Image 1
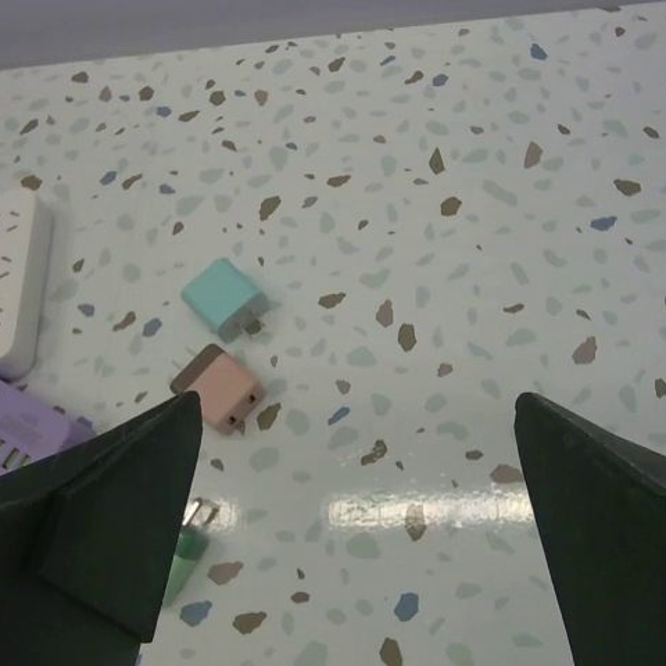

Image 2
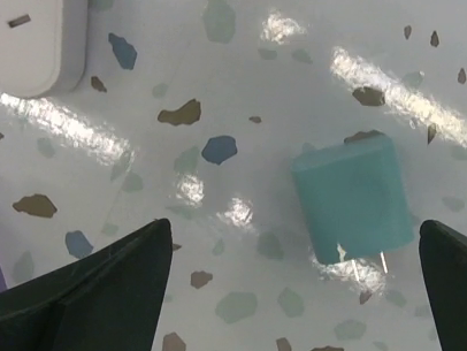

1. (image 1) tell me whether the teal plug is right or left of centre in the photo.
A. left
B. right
A
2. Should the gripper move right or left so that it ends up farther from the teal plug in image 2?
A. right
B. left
B
